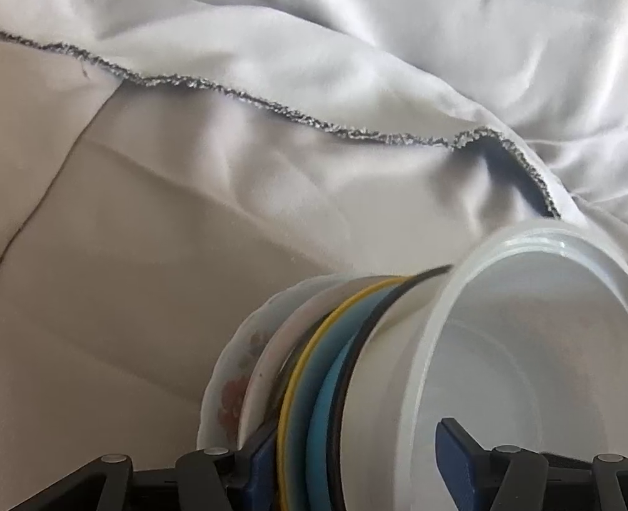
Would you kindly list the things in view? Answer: In view are a pale cloth with a dark stitched edge, a row of nested plates and bowls, a white container, and the dark jaws of a gripper.
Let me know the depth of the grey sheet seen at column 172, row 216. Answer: 26.4 centimeters.
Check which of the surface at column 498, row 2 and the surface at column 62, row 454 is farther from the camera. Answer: The surface at column 498, row 2.
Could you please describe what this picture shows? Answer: The picture shows a gripper at a stack of dishes and a white container turned on their side, against a wrinkled pale fabric.
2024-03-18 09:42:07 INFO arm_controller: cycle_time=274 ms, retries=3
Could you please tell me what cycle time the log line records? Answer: The log line records a cycle time of 274 ms.
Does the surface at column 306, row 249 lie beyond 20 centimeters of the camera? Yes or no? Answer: Yes.
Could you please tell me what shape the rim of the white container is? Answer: The rim of the white container is round.
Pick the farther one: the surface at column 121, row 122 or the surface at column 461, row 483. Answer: The surface at column 121, row 122.
